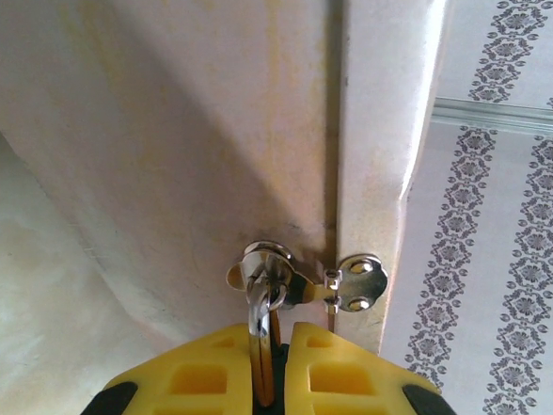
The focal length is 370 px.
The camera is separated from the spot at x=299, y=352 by 7.5cm.
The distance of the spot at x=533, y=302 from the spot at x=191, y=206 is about 75.6cm.
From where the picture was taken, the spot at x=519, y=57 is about 63.4cm away.
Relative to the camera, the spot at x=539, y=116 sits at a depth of 72.9cm.
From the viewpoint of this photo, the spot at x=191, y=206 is 8.2cm away.
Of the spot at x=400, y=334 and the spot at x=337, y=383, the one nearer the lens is the spot at x=337, y=383.
